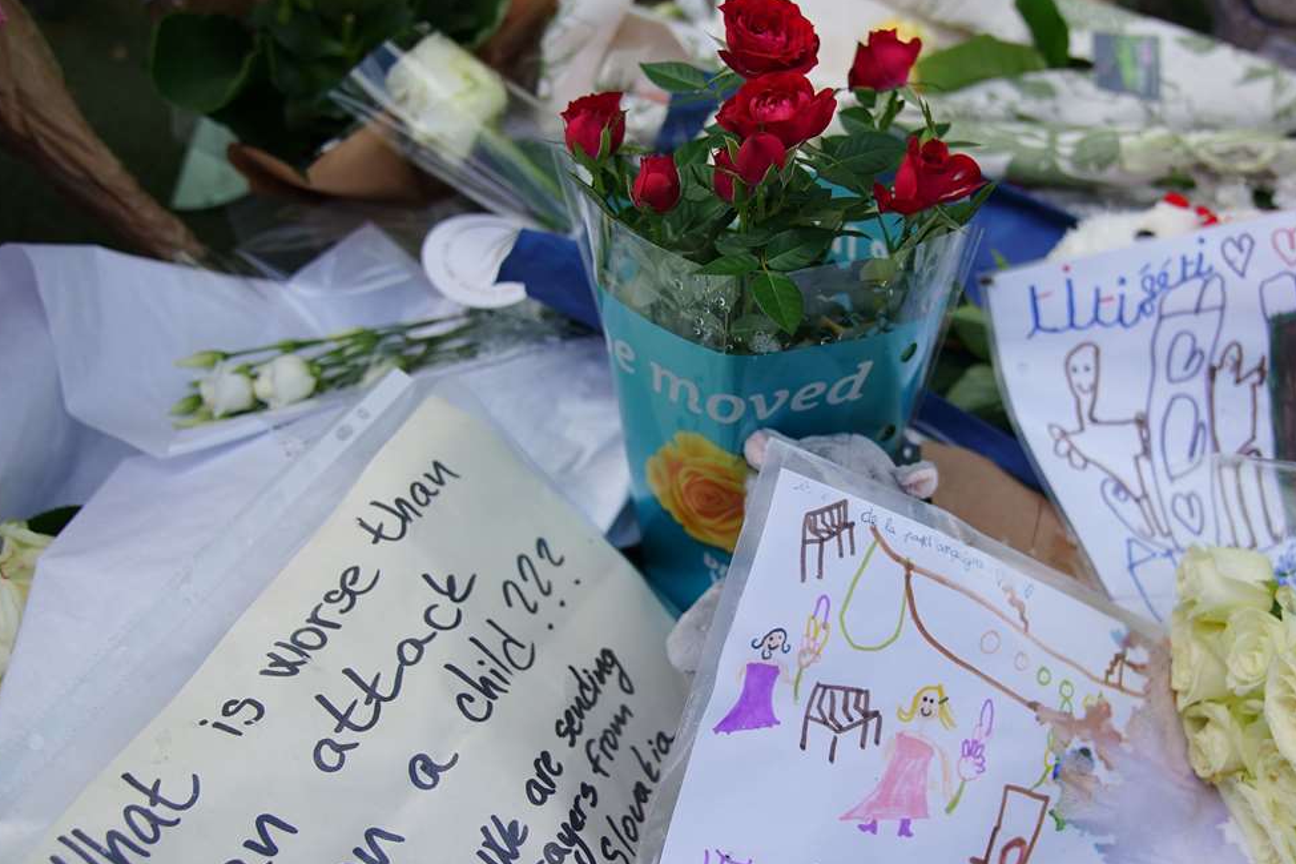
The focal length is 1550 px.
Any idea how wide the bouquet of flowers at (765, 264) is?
146 mm
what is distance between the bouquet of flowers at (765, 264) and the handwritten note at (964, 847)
237 mm
